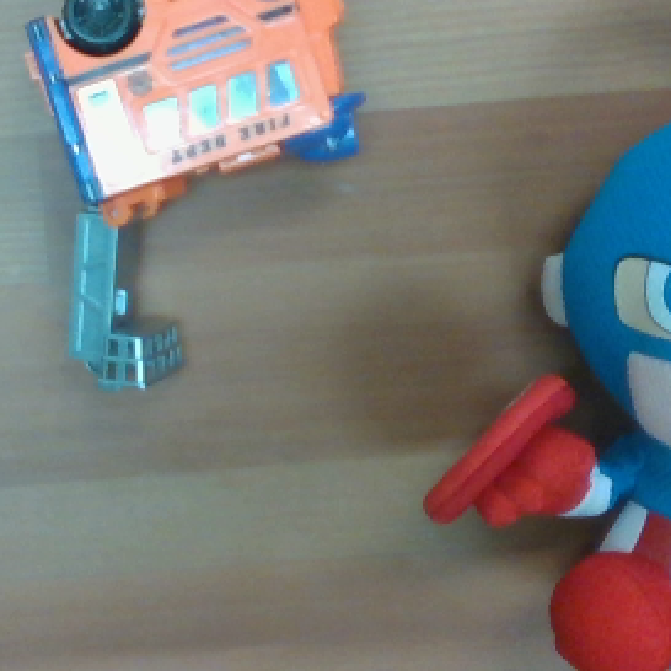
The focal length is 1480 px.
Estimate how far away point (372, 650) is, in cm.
41.0
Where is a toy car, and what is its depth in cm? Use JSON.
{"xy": [173, 74], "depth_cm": 37.4}
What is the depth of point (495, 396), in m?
0.410
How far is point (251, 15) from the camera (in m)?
0.375
